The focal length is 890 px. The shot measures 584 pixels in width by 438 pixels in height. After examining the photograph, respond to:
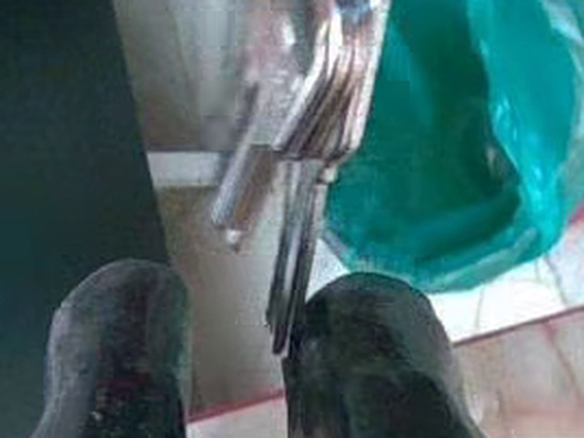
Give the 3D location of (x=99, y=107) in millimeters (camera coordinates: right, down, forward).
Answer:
(-201, -115, 907)

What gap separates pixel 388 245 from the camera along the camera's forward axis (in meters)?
0.759

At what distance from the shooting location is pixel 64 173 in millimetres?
858

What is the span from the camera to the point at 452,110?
2.835 ft

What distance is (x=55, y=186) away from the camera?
84.7cm

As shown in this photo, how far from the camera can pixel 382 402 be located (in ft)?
0.240

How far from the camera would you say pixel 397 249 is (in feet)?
2.462

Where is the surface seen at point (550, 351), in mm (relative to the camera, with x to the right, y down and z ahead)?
(78, 41, 273)

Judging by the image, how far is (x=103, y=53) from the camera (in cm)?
93.0

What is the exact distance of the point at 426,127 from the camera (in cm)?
85.6

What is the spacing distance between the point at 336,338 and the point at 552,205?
22.72 inches

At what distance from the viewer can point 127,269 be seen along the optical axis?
0.326ft

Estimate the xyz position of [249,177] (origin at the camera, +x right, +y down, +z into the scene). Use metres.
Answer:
(-0.004, -0.004, 0.085)
